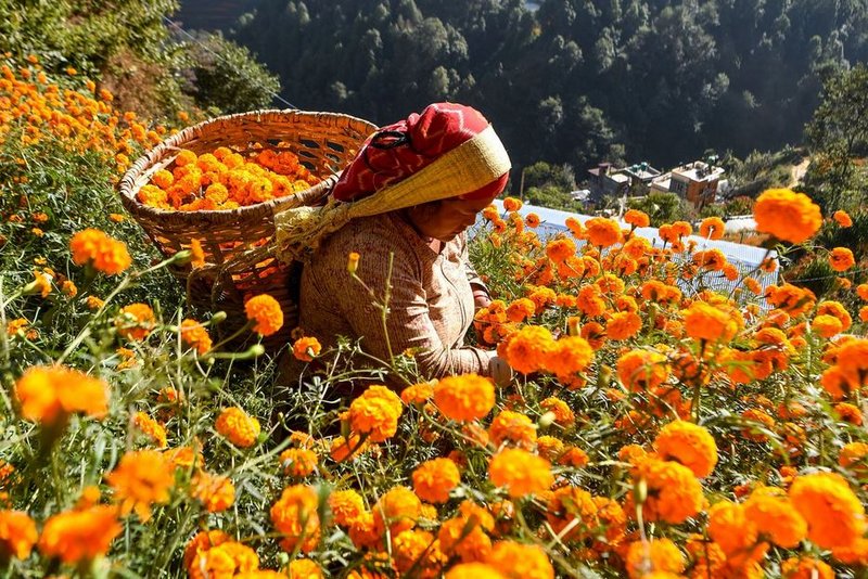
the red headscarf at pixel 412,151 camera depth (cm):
152
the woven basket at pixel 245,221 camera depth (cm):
158
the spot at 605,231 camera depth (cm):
154
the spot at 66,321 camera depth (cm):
138
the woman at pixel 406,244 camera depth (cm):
160
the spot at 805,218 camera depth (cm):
102
